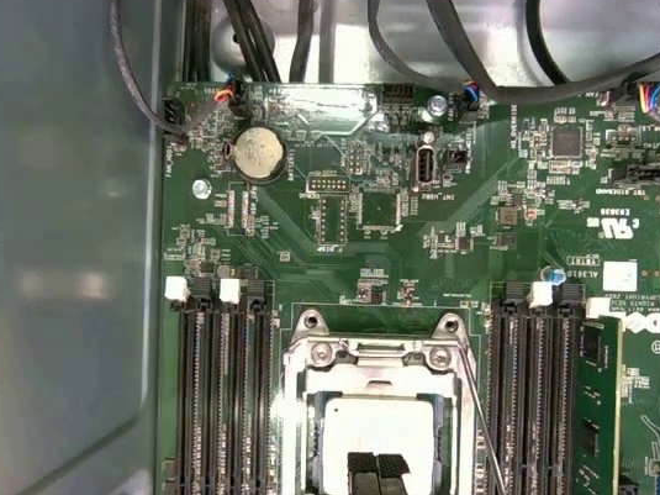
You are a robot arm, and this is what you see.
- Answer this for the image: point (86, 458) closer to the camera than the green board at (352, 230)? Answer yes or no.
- yes
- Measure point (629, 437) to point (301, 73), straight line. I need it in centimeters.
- My estimate is 20.2 cm.
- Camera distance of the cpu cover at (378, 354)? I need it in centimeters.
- Estimated at 18.7 cm.
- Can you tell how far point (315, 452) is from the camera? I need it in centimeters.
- About 19.2 cm.
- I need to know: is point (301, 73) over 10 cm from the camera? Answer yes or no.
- yes
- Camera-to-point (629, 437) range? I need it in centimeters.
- Depth: 18.7 cm.
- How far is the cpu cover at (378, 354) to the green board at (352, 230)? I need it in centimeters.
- Best guess: 5.0 cm.
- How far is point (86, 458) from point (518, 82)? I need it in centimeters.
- Looks like 21.7 cm.
